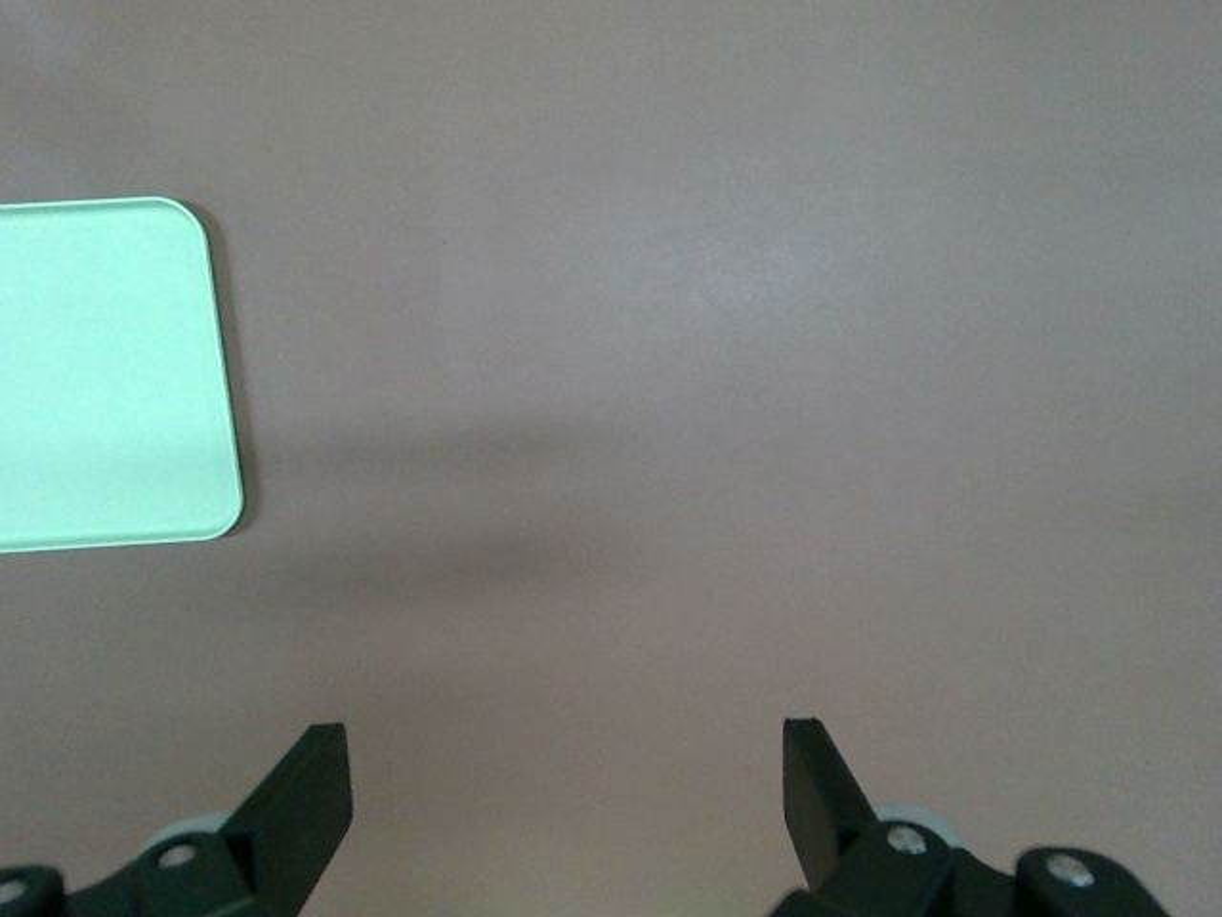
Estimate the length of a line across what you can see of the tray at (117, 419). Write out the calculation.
Physical span ≈ 26.7 cm
Opposite edges: (103, 202), (122, 543)
Span in the image = √((122 − 103)² + (543 − 202)²) = 342 px
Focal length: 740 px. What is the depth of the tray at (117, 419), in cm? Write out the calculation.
Depth = focal length × physical span / span in the image = 740 × 26.7 / 342 = 57.8 cm
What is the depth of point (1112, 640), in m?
0.629
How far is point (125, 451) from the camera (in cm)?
58.5
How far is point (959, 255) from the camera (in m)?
0.574
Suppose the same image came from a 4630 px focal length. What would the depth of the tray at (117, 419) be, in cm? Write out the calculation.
Depth = focal length × physical span / span in the image = 4630 × 26.7 / 342 = 361.5 cm
